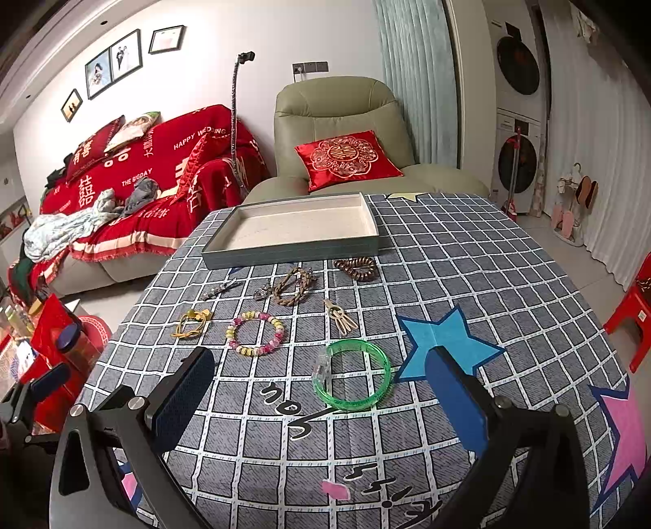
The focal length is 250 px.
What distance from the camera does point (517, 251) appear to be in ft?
1.14

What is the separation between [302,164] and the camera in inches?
47.37

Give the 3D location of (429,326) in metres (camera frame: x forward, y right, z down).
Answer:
(0.259, 0.124, 0.054)

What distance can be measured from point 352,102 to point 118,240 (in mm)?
1499

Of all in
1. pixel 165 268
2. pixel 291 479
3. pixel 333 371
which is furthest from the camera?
pixel 165 268

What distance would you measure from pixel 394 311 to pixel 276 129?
1.33 meters

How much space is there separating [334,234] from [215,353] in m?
0.28

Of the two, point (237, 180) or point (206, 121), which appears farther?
point (206, 121)

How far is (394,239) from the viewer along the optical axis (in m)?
0.41

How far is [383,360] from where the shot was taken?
8.79 inches

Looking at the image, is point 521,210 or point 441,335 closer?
point 441,335

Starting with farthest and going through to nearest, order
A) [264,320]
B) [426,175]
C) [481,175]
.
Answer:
[481,175]
[426,175]
[264,320]

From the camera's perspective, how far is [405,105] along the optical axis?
4.025 feet

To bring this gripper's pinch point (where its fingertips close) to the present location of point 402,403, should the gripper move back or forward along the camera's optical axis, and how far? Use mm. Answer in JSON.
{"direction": "forward", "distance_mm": 65}

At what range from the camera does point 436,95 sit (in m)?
0.90

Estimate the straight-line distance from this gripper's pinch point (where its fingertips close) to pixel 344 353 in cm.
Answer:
12.7

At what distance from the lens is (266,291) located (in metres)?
0.33

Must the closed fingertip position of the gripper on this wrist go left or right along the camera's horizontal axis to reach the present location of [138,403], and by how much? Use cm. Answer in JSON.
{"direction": "left", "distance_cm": 6.2}

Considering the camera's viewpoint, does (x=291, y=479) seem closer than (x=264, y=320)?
Yes

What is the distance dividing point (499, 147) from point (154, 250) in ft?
7.37

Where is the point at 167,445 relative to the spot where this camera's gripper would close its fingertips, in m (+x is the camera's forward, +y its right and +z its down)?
(-0.071, -0.051, 0.019)

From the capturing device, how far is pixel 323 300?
0.32m

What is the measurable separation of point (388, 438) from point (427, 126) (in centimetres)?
144.3

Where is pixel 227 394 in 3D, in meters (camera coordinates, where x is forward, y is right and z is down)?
(0.219, -0.091, 0.116)

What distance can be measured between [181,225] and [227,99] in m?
1.14

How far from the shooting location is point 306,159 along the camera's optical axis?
3.623 feet

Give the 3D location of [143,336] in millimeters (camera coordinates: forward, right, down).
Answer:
(293, -256, 86)
